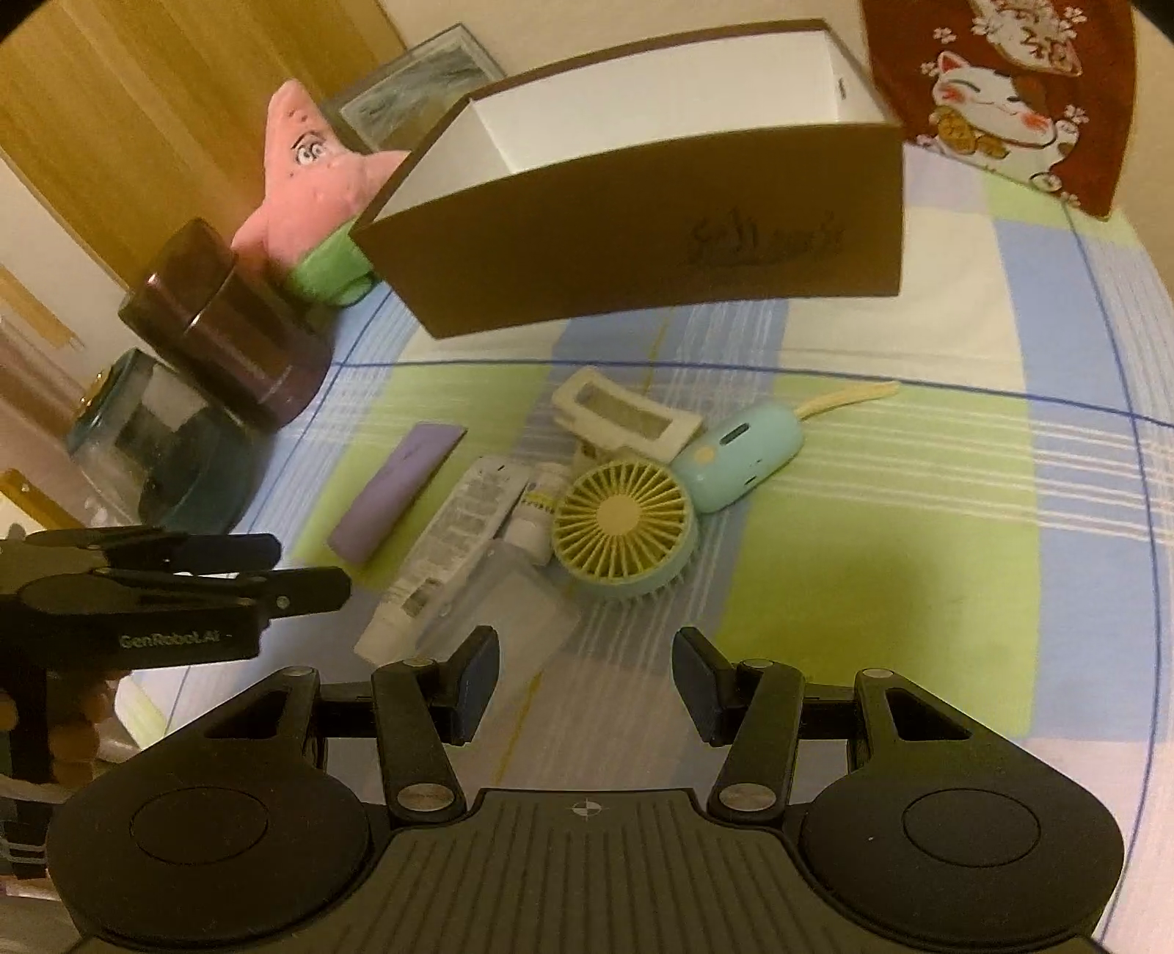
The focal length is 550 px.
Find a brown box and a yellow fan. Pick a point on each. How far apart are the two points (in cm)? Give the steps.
Brown box: pixel (723, 164), depth ≈ 23.1 cm
Yellow fan: pixel (625, 521), depth ≈ 23.7 cm
Gap across the image ≈ 18.6 cm
Depth gap = 23.7 - 23.1 = 0.6 cm
Distance = sqrt(gap across the image^2 + depth gap^2) = sqrt(18.6^2 + 0.6^2) = 18.6 cm
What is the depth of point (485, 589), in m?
0.286
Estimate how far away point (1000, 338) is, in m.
0.240
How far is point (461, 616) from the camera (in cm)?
28.3
